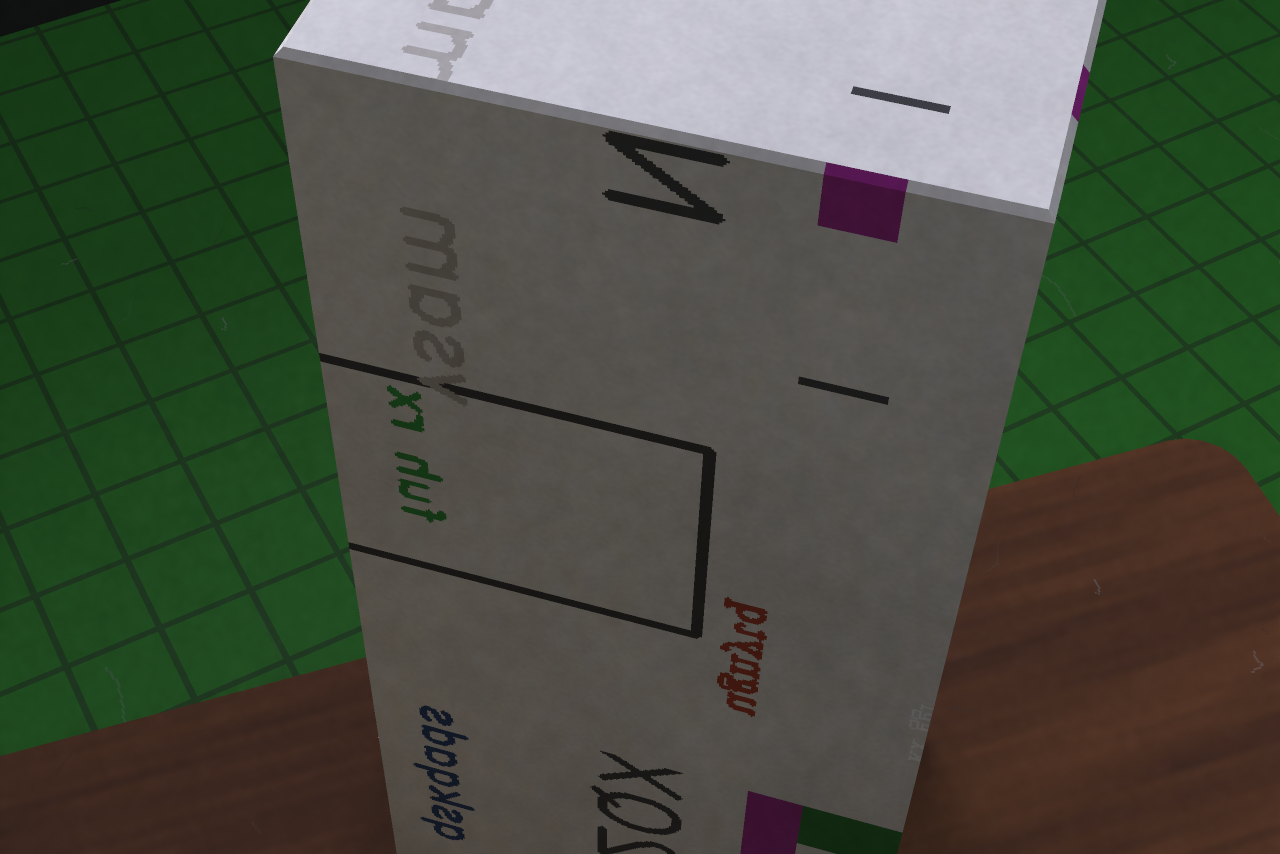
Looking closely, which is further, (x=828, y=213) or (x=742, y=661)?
(x=742, y=661)

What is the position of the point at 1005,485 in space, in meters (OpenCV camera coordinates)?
(0.078, 0.013, 0.418)

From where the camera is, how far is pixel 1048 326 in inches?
17.77

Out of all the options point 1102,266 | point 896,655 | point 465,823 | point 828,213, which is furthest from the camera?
point 1102,266

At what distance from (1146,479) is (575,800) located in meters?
0.190

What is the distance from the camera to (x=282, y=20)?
0.519 metres

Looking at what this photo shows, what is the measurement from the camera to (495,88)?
0.183 metres

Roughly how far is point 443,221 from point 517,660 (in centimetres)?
7.7

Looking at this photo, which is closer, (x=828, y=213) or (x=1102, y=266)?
(x=828, y=213)

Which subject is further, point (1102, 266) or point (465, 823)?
point (1102, 266)

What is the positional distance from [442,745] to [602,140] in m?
0.121

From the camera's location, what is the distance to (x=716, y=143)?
0.179 metres

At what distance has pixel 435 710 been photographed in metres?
0.270

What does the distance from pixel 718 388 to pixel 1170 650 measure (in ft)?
0.715

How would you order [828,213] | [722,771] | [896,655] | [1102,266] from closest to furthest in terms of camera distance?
1. [828,213]
2. [896,655]
3. [722,771]
4. [1102,266]

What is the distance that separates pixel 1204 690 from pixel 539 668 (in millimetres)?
182

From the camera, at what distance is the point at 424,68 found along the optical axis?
7.26 inches

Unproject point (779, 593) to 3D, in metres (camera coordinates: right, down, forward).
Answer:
(0.016, 0.019, 0.226)

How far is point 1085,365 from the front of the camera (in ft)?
1.455

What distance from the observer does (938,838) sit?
1.190 feet

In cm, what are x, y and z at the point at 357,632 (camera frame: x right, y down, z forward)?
(-5.7, 4.1, 39.2)

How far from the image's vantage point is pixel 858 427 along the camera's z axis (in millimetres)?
201
